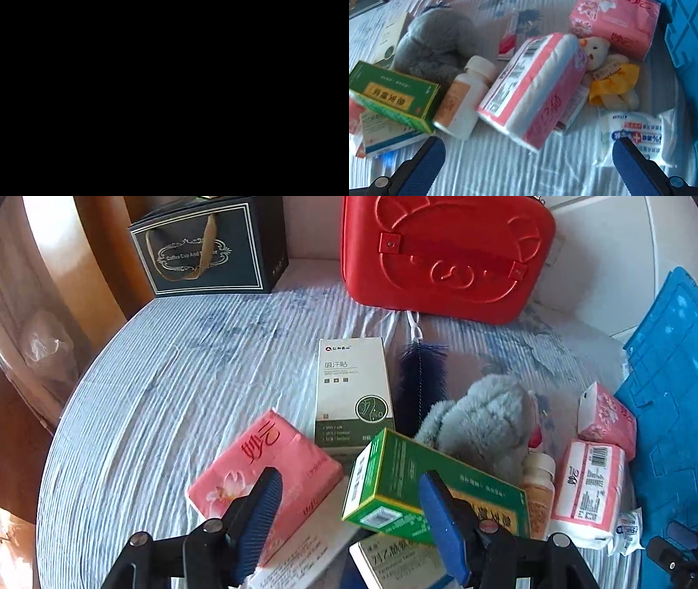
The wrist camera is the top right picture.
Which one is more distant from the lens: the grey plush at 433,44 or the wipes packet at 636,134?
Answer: The grey plush
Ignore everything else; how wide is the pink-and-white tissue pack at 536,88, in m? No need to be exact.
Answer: About 0.08 m
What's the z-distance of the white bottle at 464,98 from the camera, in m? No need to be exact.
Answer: About 0.22 m
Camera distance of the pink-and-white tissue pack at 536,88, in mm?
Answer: About 184 mm
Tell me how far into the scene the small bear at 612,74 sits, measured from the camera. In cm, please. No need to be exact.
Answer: About 23 cm
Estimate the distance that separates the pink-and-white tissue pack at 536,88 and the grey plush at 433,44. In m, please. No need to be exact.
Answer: About 0.15 m
